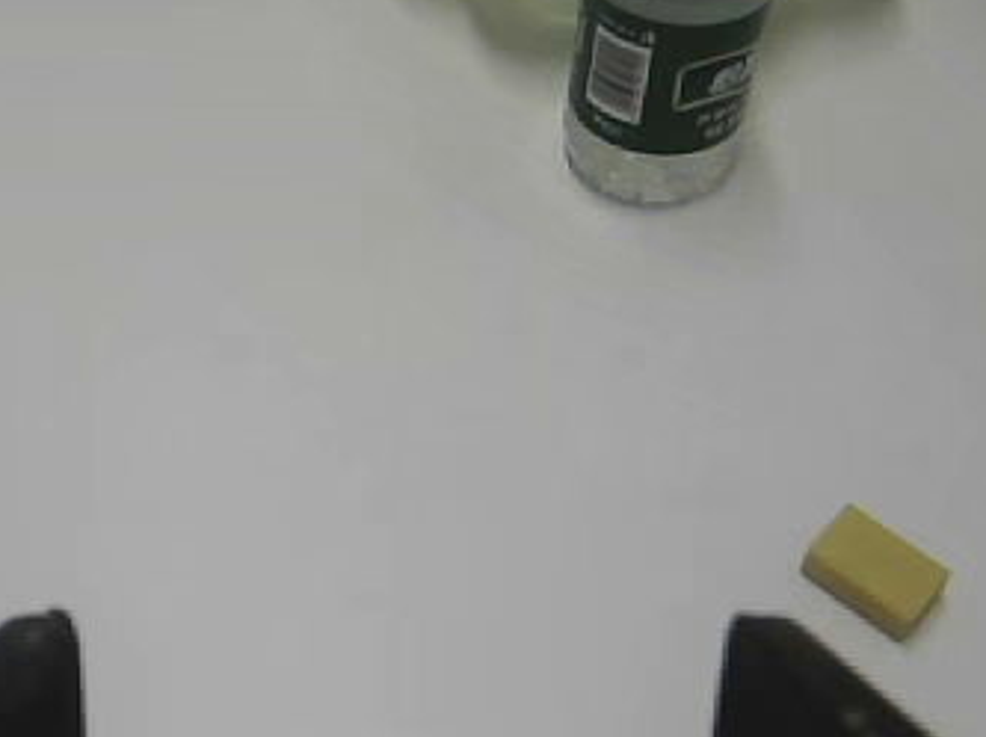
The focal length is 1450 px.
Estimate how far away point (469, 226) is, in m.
0.483
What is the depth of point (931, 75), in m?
0.532
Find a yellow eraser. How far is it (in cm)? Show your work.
Location: (857, 557)
Edge pixels: (851, 605), (899, 537)
Apparent span = √((899 - 851)² + (605 - 537)²) = 83 px
True span ≈ 2.2 cm
Depth = focal length · true span / apparent span = 1450 · 2.2 / 83 = 38.4 cm
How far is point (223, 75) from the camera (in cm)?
53.9
